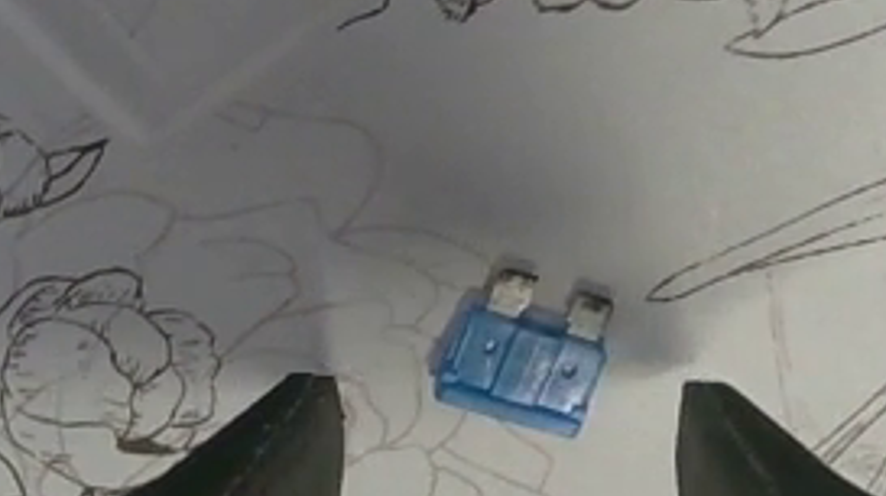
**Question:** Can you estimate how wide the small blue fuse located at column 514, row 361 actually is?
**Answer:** 0.019 meters.

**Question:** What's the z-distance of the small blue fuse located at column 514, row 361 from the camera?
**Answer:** 0.155 meters.

